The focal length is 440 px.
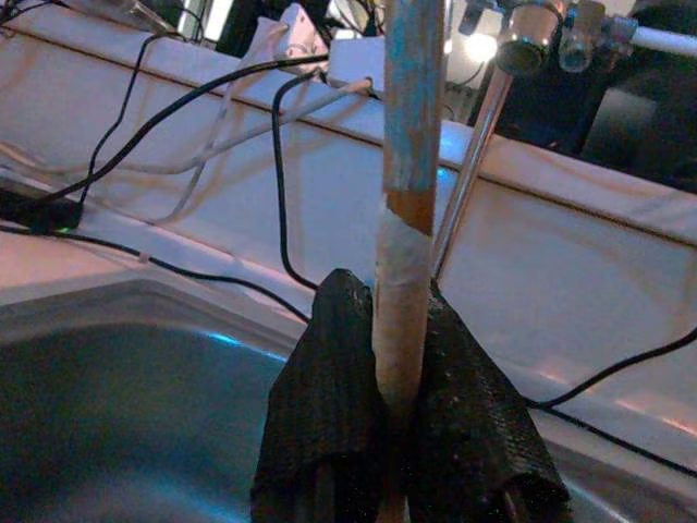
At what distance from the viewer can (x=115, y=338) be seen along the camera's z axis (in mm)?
345

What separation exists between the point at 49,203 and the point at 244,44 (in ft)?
0.917

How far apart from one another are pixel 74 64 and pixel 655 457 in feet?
2.342

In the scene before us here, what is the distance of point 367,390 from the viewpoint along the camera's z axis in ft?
0.200

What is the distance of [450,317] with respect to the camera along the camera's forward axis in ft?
0.238

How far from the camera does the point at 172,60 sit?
1.485 ft

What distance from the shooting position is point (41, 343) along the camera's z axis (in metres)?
0.297

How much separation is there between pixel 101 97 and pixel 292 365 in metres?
0.528

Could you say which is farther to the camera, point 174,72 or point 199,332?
point 174,72

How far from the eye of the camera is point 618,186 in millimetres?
374

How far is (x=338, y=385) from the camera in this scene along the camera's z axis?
6.0cm

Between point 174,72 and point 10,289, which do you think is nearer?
point 10,289

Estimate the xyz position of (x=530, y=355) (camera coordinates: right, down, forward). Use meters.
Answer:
(0.177, 0.096, 0.422)

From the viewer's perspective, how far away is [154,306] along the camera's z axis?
1.274 ft

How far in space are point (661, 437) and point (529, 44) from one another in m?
0.398

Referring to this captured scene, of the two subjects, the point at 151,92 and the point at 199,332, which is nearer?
the point at 199,332

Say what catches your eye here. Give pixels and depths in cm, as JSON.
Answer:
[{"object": "thin upright stick", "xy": [411, 109], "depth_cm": 5.6}]

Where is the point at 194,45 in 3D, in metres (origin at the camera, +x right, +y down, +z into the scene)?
(-0.159, -0.219, 0.451)
